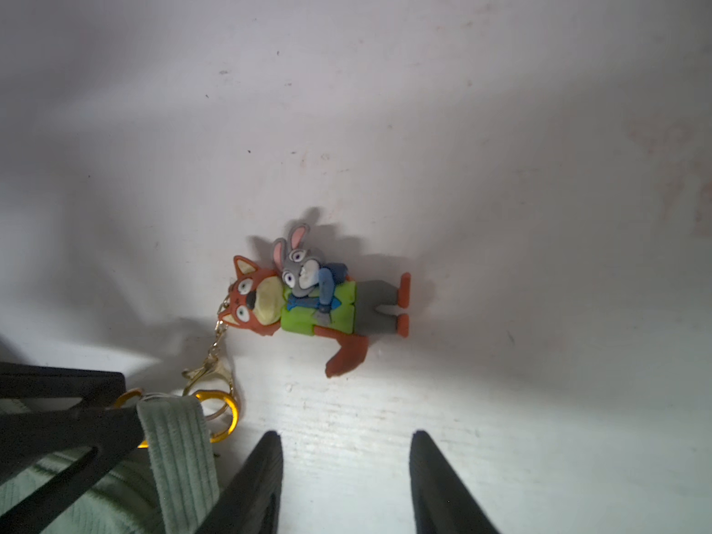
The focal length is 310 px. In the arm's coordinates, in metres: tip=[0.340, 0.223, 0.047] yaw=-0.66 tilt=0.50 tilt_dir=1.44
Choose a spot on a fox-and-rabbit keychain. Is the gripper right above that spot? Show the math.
Fox-and-rabbit keychain: pixel (308, 299)
Spot straight below the gripper: (368, 396)
Gap right in the image ≈ -0.020 m
Gap up in the image ≈ 0.040 m
Image right, in the arm's axes = (cos(yaw), sin(yaw)) = (cos(-0.66), sin(-0.66)) = (0.790, -0.613)
Image up, in the arm's axes = (-sin(yaw), cos(yaw)) = (0.613, 0.790)
Move = gap right × image right + gap up × image up = -0.020 × (0.790, -0.613) + 0.040 × (0.613, 0.790) = (0.009, 0.044) m
New position = tip + move = (0.340, 0.223) + (0.009, 0.044) = (0.349, 0.267) m
Distance to move = √(0.009² + 0.044²) = 0.045 m
Lined up (within 0.02 m)? 0.045 ≥ 0.02, so no
